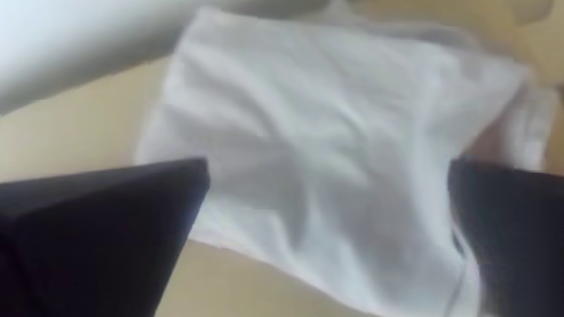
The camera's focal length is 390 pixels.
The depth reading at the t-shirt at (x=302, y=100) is 24.4 centimeters.
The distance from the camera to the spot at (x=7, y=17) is 53.7 centimeters.
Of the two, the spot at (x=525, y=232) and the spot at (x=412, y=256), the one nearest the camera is the spot at (x=525, y=232).
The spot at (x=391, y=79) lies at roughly 22.8 centimeters from the camera.
